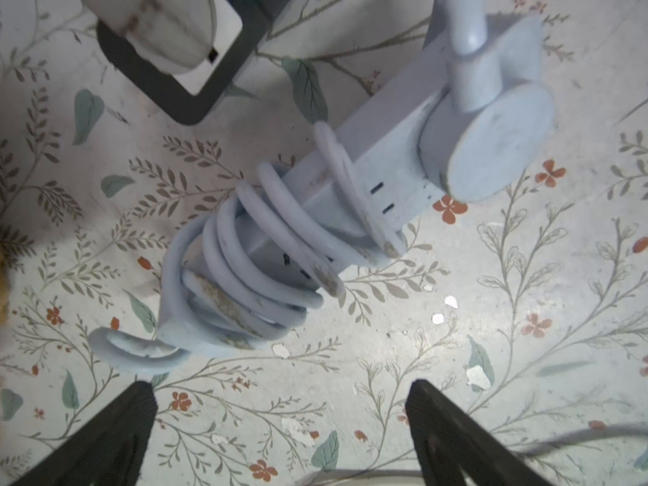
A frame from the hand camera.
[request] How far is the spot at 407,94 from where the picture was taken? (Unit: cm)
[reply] 9.4 cm.
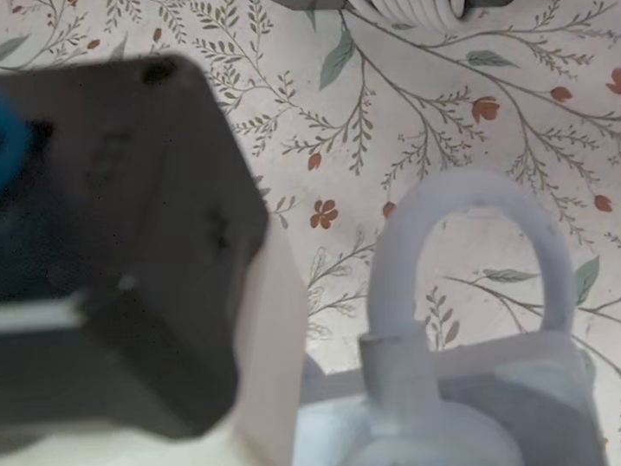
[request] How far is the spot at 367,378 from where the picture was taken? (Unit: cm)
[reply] 8.7 cm.
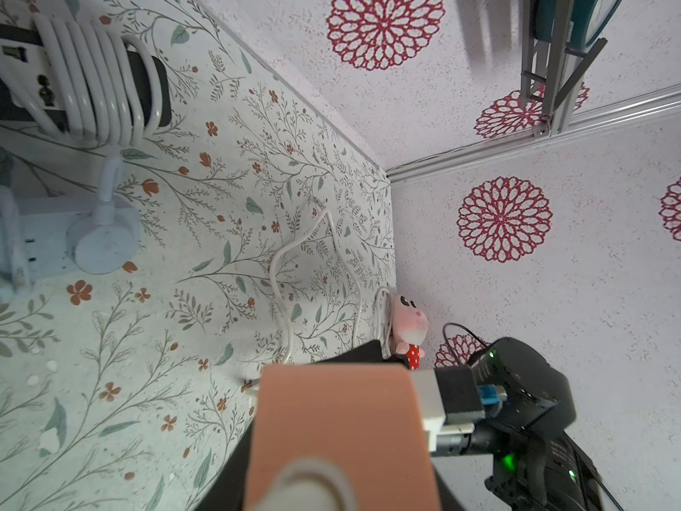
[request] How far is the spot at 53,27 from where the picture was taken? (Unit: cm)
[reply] 17.2 cm.
